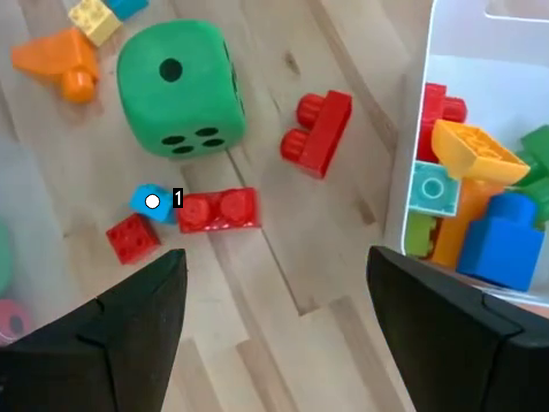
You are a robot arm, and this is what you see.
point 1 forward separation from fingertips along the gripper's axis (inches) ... 7.1
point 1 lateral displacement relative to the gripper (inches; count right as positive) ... -3.4
